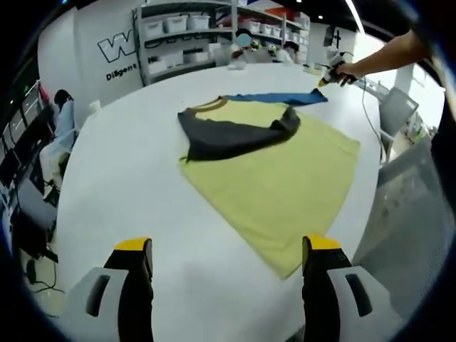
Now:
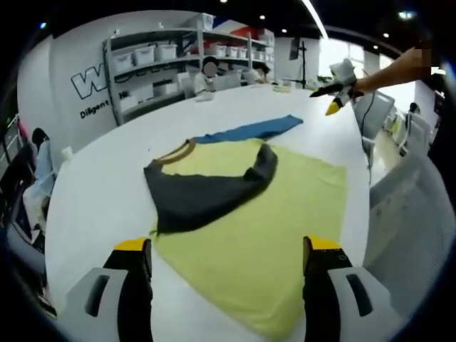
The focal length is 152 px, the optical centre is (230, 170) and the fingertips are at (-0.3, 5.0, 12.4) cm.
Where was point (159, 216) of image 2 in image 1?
[190, 146]
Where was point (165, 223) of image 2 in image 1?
[195, 152]
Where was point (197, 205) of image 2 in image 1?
[226, 141]
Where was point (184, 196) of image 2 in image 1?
[215, 134]
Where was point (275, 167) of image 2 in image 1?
[297, 127]
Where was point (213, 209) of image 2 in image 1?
[241, 145]
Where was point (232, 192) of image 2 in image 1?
[259, 136]
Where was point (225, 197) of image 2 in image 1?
[252, 137]
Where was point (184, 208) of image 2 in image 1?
[214, 142]
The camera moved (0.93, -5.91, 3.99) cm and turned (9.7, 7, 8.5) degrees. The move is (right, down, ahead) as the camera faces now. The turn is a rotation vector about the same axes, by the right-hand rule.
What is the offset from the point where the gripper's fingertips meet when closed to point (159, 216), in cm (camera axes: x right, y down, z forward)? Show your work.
Match in image 1: (190, 146)
Lens distortion: too large to triangulate
Depth ≈ 21.6 cm
Right of the camera ≈ -11.5 cm
Down from the camera ≈ 7.3 cm
Offset = (right, down, depth) - fingertips = (-11.5, 7.3, 21.6) - (-0.3, 5.0, 12.4) = (-11.2, 2.3, 9.2) cm
Between the fingers? no
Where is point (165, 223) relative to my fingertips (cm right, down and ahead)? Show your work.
Match in image 1: (195, 152)
Lens distortion: too large to triangulate
Depth ≈ 21.1 cm
Right of the camera ≈ -10.2 cm
Down from the camera ≈ 8.3 cm
Offset = (right, down, depth) - fingertips = (-10.2, 8.3, 21.1) - (-0.3, 5.0, 12.4) = (-9.9, 3.3, 8.7) cm
Between the fingers? no
